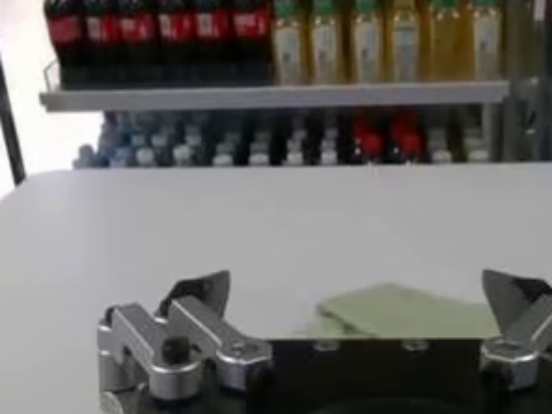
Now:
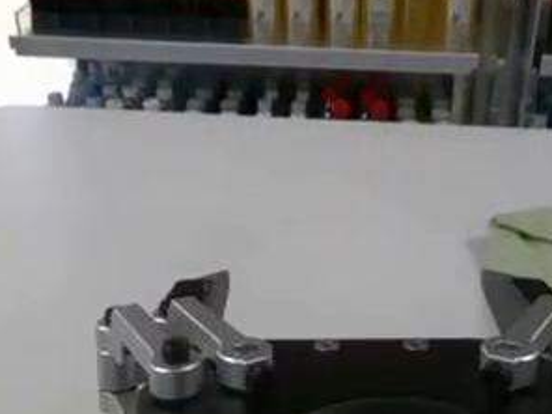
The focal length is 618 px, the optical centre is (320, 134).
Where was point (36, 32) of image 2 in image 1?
[65, 88]
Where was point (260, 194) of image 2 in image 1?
[308, 249]
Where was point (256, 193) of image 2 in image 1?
[304, 247]
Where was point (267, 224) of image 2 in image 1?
[320, 282]
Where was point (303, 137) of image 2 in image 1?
[345, 184]
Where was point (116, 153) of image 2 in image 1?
[158, 213]
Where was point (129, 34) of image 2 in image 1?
[156, 83]
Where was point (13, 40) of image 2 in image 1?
[43, 97]
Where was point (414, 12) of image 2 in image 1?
[440, 43]
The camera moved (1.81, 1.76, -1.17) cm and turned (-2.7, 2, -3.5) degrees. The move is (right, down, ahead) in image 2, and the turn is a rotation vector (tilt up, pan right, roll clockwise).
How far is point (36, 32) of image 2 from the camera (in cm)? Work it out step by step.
Same point in image 1: (65, 88)
Lens distortion: small
Corrected for the turn = (65, 88) rotated by (2.7, -2, 3.5) degrees = (42, 41)
Shift in y = 41 - 32 = 9 px, too small to triangulate
Depth ~ 118.8 cm
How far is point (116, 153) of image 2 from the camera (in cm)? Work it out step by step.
Same point in image 1: (158, 213)
Lens distortion: small
Corrected for the turn = (158, 213) rotated by (2.7, -2, 3.5) degrees = (132, 173)
Shift in y = 173 - 153 = 20 px
Pixels from centre = 173 - 134 = 39 px
Depth = (focal length * move down - pixels from centre * move ahead) / shift = (618 * 1.76 - 39 * (-1.17)) / 20 = (1087.68 - (-45.63)) / 20 = 1133.31 / 20 = 56.7 cm
